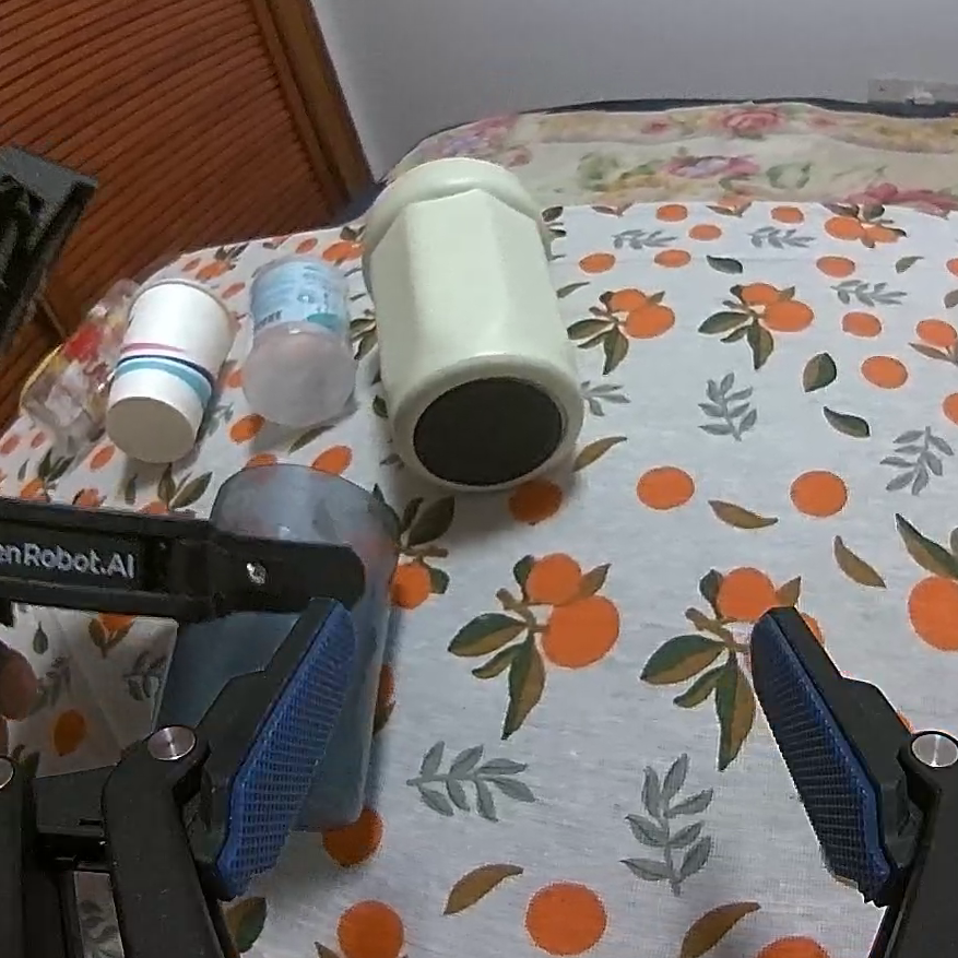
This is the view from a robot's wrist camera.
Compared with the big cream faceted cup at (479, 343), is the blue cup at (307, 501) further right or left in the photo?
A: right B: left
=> B
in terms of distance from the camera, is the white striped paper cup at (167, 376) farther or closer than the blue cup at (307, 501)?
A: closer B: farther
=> B
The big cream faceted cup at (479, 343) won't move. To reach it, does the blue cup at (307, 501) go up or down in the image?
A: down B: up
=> B
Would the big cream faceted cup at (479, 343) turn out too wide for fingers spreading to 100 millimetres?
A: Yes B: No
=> B
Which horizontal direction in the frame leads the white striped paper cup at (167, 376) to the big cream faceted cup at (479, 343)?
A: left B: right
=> B
